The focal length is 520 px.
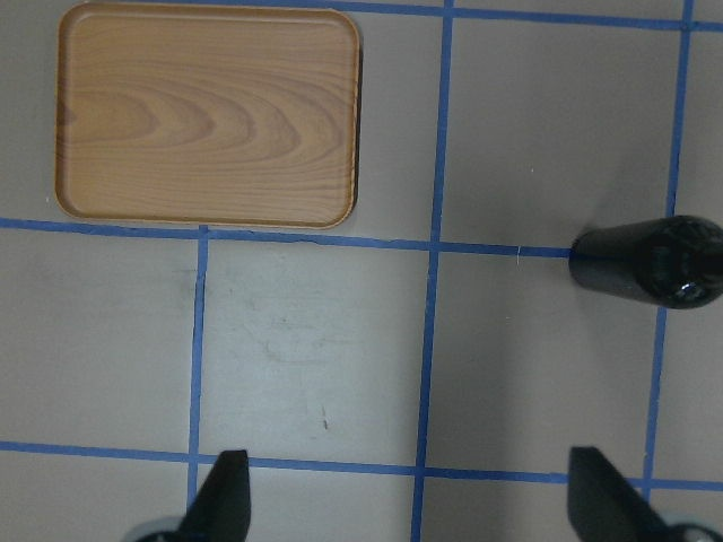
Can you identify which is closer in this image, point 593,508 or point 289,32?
point 593,508

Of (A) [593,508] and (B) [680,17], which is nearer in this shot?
(A) [593,508]

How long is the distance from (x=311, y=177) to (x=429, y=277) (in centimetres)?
16.0

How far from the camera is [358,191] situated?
1.771 ft

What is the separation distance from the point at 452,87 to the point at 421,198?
11.7 cm

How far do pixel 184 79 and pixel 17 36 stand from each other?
7.06 inches

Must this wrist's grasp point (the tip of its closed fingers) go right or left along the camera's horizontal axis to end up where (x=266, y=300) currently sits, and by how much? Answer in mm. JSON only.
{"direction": "left", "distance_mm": 117}

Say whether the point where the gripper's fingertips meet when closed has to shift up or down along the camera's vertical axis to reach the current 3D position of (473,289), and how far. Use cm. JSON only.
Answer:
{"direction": "up", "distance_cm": 3.8}

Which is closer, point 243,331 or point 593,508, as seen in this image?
point 593,508

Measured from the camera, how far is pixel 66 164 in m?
0.54

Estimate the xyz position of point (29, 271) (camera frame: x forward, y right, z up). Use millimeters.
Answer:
(546, -352, -2)

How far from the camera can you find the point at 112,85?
0.54 metres

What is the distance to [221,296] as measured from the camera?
54.5 cm

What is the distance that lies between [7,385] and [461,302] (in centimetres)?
48.8

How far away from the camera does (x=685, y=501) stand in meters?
0.55

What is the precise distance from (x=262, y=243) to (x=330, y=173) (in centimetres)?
10.1

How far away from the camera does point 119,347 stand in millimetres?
549

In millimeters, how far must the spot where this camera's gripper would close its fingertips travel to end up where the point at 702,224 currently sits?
332

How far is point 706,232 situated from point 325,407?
1.238 feet

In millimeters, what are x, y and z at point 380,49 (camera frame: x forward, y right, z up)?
(533, 14, 226)

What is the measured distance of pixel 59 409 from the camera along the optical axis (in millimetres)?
552

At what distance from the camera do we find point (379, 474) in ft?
1.81

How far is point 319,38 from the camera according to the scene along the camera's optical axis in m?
0.53

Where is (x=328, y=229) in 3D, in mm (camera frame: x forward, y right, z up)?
(541, -40, 42)

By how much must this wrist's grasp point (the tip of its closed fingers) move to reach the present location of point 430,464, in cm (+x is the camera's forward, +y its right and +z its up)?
(39.1, 5.6, -14.7)
